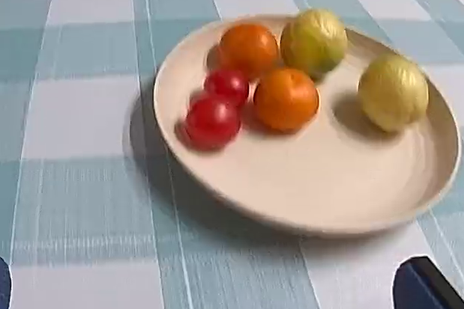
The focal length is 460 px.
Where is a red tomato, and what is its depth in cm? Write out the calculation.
Position in the image: (211, 125)
Endpoints: (184, 122), (240, 122)
Size in pixels = 240 - 184 = 56 px
True size: about 3.5 cm
Distance = focal length * true size / size in pixels = 460 * 3.5 / 56 = 28.8 cm
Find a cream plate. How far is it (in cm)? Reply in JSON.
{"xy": [340, 176], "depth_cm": 29.1}
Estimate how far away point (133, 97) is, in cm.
34.0
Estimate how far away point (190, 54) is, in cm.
34.8
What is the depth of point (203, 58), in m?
0.358
